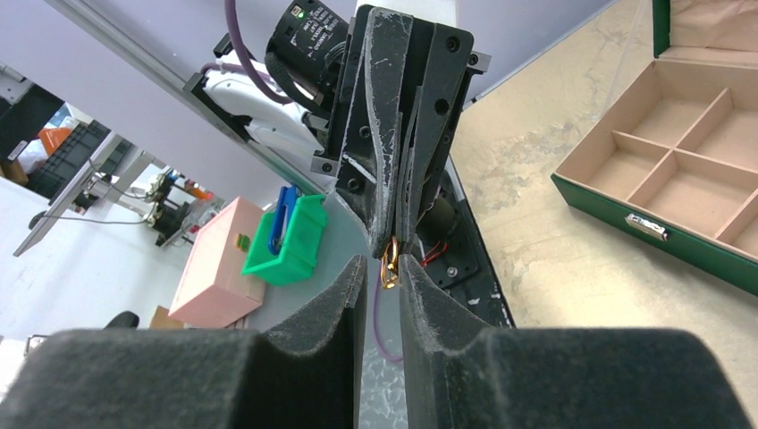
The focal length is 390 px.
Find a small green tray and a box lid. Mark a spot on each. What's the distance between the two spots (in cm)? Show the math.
Small green tray: pixel (282, 268), depth ≈ 69.6 cm
Box lid: pixel (703, 29), depth ≈ 37.1 cm
Difference in the image plane ≈ 56.2 cm
Depth difference = 69.6 − 37.1 = 32.5 cm
Distance = √(difference in the image plane² + depth difference²) = √(56.2² + 32.5²) = 64.9 cm
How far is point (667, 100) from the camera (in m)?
0.438
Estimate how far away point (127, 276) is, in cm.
217.3
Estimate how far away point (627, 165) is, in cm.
43.3
